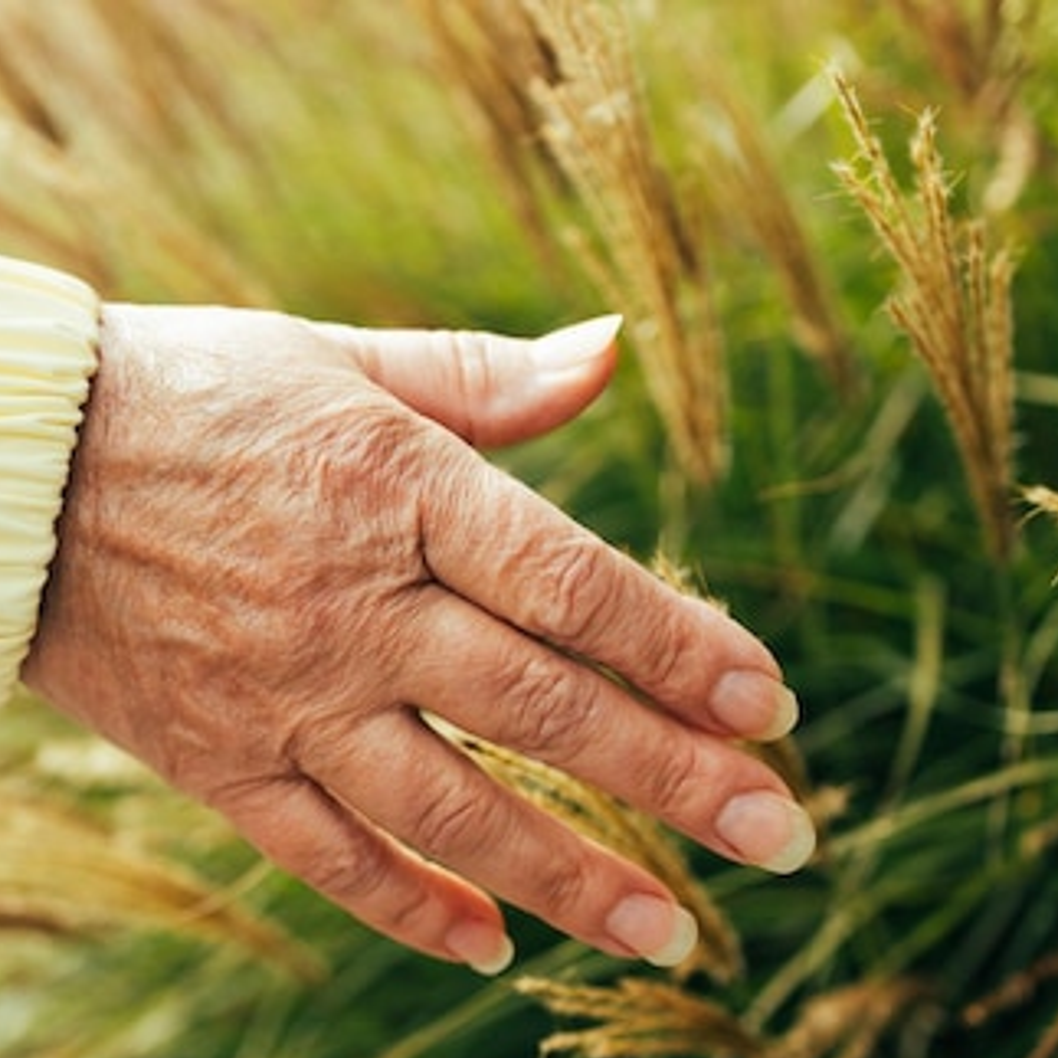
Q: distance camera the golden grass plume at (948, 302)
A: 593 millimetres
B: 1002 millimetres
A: A
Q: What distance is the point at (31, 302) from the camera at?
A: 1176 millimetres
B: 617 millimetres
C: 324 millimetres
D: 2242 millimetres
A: B
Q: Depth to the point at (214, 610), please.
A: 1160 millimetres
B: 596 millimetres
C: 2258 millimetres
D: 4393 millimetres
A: B
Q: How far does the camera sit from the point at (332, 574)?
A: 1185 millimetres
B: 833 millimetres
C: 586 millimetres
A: C
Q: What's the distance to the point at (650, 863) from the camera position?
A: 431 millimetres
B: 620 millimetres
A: B
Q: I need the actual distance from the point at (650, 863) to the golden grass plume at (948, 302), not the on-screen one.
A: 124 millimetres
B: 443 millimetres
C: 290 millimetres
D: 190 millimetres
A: A
